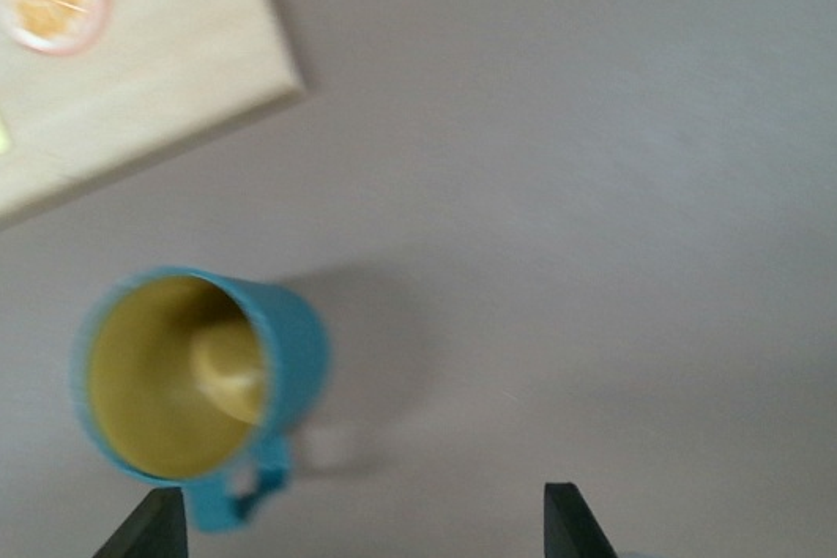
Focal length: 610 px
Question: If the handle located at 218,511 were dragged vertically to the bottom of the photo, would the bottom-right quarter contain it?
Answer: No

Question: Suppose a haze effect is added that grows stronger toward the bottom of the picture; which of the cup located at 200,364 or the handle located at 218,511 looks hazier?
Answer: The handle

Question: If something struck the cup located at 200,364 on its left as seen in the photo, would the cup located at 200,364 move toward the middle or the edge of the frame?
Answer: The middle

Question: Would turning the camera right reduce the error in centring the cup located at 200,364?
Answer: No

